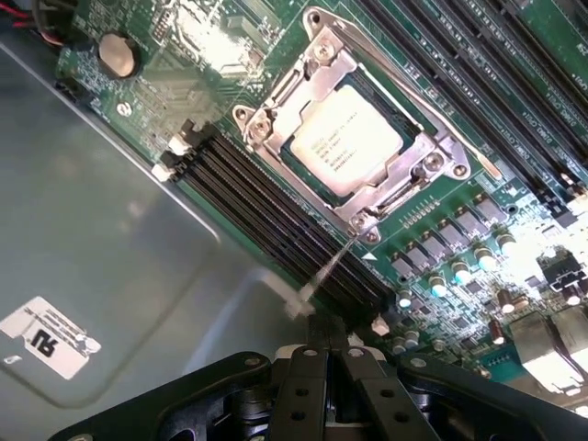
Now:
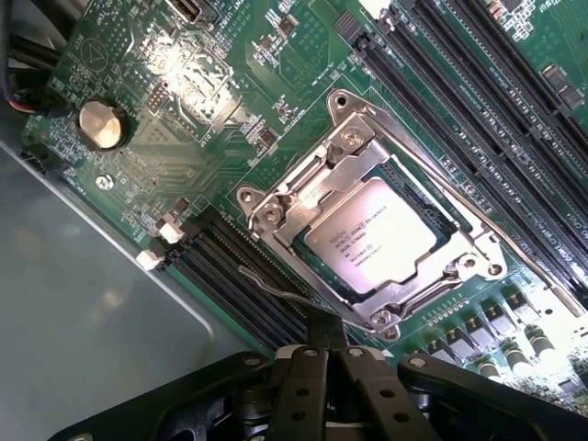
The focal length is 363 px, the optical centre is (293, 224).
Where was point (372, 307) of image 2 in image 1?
[352, 210]
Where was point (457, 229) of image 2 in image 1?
[421, 131]
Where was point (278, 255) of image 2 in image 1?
[270, 166]
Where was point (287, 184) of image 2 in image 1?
[272, 98]
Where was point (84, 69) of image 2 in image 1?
[100, 6]
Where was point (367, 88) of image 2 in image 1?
[336, 4]
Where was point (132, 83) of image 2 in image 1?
[140, 16]
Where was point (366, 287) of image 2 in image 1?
[345, 190]
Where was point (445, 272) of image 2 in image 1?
[413, 173]
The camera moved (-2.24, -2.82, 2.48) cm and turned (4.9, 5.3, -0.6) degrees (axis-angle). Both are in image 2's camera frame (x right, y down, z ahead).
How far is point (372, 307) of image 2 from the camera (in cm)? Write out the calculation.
Match in image 1: (352, 210)
Lens distortion: small
Corrected for the turn = (352, 210) rotated by (-4.9, -5.3, 0.6) degrees = (318, 242)
Parallax in y = 242 − 307 = -65 px
Pixels from centre = 242 − 224 = 18 px
Depth = (focal length × move down − pixels from centre × move ahead) ÷ parallax = (363 × (-2.82) − 18 × 2.48) ÷ (-65) = (-1023.66 − 44.64) ÷ (-65) = -1068.3 ÷ (-65) = 16.4 cm
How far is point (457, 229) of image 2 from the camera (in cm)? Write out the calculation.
Match in image 1: (421, 131)
Lens distortion: small
Corrected for the turn = (421, 131) rotated by (-4.9, -5.3, 0.6) degrees = (383, 167)
Parallax in x = 383 − 457 = -74 px
Pixels from centre = 383 − 293 = 90 px
Depth = (focal length × move right − pixels from centre × move ahead) ÷ parallax = (363 × (-2.24) − 90 × 2.48) ÷ (-74) = (-813.12 − 223.2) ÷ (-74) = -1036.32 ÷ (-74) = 14.0 cm
